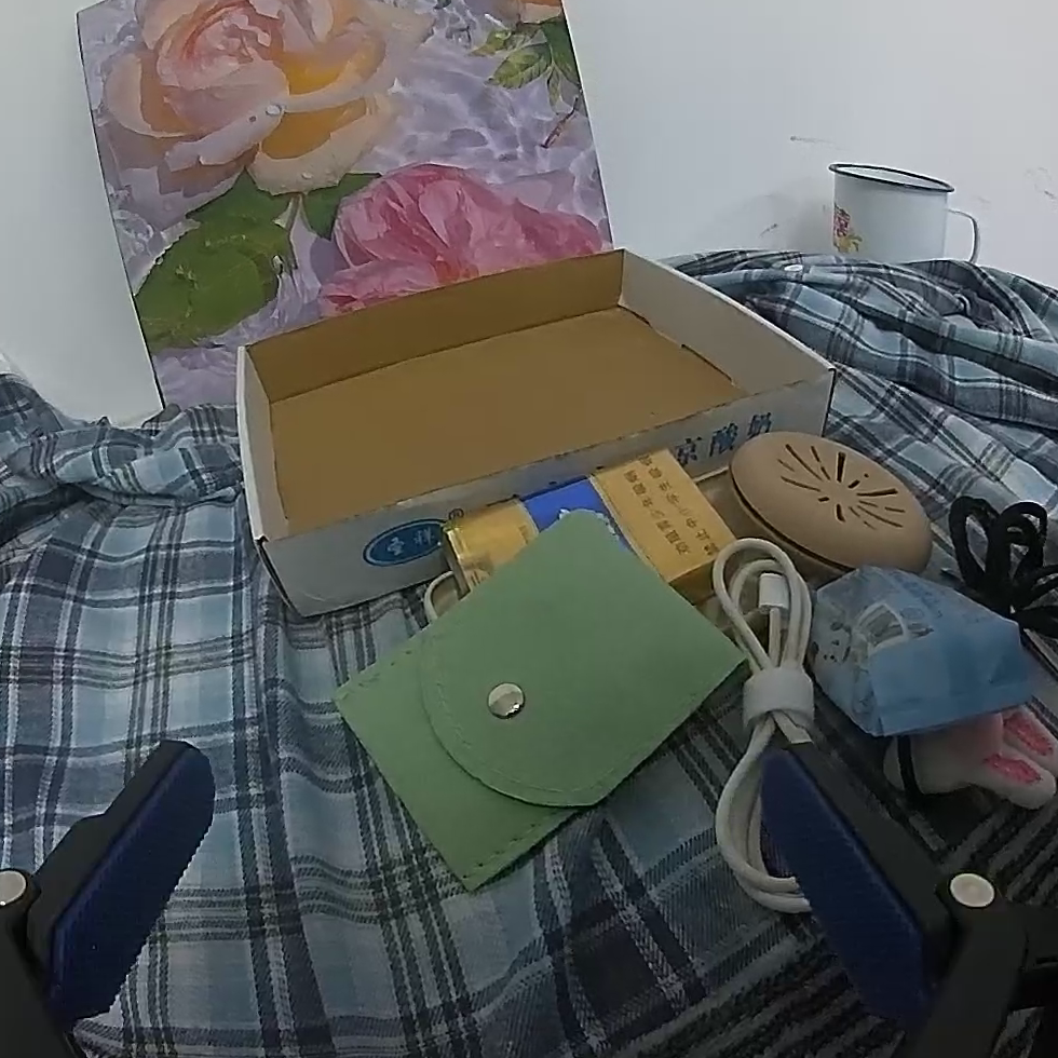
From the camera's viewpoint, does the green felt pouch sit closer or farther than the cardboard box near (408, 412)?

Closer

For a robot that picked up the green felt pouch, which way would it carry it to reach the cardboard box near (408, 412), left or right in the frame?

Left

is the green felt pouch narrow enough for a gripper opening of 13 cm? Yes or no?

Yes

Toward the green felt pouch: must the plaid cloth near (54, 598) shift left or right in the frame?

Right

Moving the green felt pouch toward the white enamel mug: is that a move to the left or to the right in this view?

Right

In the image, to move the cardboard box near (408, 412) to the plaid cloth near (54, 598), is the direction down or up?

Down

